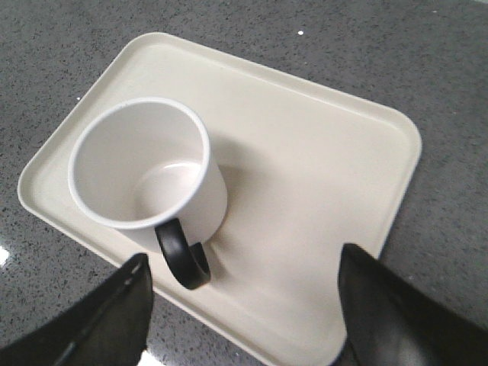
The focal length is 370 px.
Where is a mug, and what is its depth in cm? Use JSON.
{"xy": [145, 177], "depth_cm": 32.3}
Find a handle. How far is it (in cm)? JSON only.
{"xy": [187, 262], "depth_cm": 22.8}
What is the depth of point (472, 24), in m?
0.367
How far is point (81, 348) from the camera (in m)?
0.068
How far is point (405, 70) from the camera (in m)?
0.354
